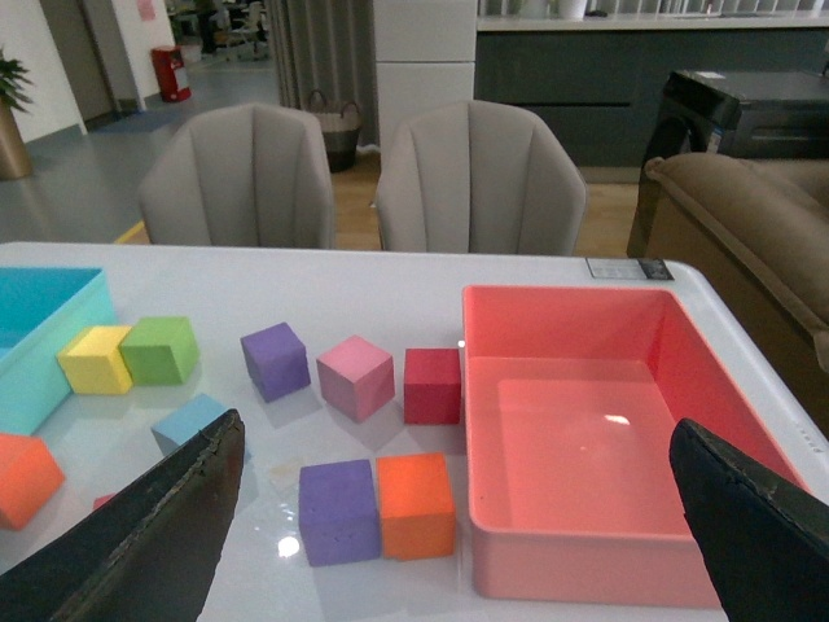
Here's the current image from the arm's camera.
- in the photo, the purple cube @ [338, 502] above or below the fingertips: below
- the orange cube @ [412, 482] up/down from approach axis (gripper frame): 0.261 meters down
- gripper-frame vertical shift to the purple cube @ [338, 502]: 0.263 meters down
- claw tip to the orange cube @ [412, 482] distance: 0.343 meters
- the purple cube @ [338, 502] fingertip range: 0.341 meters
